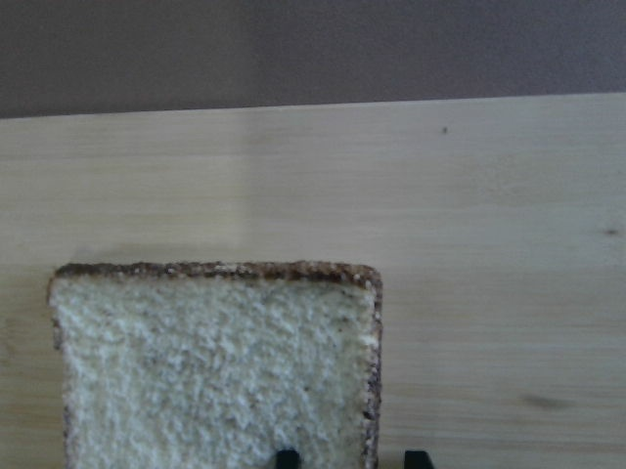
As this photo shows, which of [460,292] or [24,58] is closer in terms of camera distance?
[460,292]

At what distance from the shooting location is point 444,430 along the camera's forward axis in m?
0.151

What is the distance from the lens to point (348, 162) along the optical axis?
0.152 m

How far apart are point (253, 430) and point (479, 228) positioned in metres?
0.099

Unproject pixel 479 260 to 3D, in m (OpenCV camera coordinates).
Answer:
(0.054, 0.009, 0.148)

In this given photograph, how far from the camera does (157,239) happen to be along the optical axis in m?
0.159

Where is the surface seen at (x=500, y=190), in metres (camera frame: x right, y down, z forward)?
(0.061, -0.014, 0.147)

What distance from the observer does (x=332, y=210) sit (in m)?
0.153

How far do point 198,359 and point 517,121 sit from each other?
0.129 metres

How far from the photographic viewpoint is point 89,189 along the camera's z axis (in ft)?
0.529

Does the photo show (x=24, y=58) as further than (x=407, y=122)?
Yes

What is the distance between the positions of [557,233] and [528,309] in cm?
2.6

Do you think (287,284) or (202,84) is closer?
(287,284)

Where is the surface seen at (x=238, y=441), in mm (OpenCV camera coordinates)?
(-25, 68, 147)

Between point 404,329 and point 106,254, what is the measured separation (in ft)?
0.354

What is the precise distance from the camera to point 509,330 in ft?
0.485

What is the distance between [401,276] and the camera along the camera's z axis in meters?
0.151

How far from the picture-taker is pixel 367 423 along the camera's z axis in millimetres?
144

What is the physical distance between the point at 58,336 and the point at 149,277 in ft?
0.125

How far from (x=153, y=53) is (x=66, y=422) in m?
0.135

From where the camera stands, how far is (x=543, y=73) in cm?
15.5
